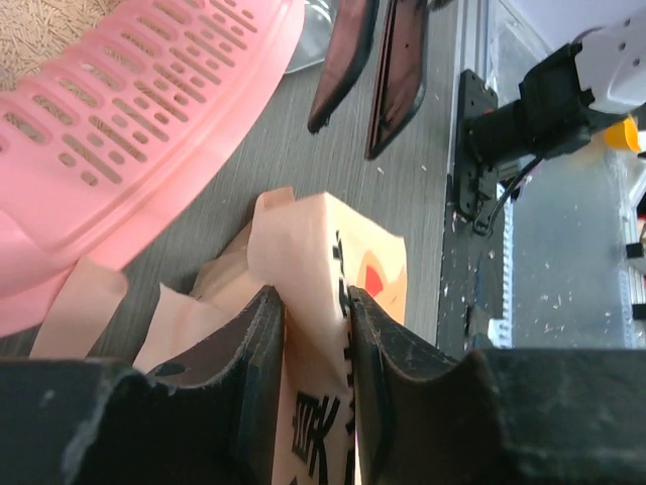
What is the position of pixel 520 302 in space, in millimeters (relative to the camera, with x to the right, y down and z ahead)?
(237, 70, 476)

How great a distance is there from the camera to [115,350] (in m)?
0.222

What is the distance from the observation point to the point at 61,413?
0.031 m

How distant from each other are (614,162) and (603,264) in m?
0.262

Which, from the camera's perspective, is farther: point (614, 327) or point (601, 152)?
point (601, 152)

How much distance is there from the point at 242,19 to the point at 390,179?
0.221 metres

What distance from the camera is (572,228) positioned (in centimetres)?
60.5

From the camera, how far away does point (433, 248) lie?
403 mm

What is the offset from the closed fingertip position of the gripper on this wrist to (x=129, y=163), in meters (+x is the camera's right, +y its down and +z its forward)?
(-0.072, -0.050, 0.003)

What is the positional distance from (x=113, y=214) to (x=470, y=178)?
39.8 centimetres

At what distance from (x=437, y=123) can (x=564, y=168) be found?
315 mm

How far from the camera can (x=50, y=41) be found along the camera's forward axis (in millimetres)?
227

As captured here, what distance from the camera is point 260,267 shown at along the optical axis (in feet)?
0.464

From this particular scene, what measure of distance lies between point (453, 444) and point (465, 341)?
1.307 ft

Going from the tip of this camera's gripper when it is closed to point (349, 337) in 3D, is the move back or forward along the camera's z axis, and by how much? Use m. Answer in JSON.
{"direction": "back", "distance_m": 0.031}

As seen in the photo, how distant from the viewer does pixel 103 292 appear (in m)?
0.142

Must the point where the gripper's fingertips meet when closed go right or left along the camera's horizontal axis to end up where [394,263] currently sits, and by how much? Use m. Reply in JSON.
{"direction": "right", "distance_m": 0.033}

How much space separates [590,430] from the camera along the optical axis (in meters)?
0.031

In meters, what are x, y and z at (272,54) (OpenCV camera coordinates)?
(-0.027, -0.100, 0.206)

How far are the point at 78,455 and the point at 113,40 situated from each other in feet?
0.602

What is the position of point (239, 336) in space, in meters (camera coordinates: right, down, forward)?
(-0.020, 0.022, 0.093)

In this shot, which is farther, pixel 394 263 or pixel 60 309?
pixel 394 263

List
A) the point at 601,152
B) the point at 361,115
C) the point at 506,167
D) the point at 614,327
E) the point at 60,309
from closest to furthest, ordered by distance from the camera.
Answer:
the point at 60,309
the point at 361,115
the point at 506,167
the point at 614,327
the point at 601,152

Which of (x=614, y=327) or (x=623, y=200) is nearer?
(x=614, y=327)

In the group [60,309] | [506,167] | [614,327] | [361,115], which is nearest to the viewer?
[60,309]

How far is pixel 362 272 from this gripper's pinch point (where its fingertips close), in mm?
20

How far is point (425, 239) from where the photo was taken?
39.8 cm
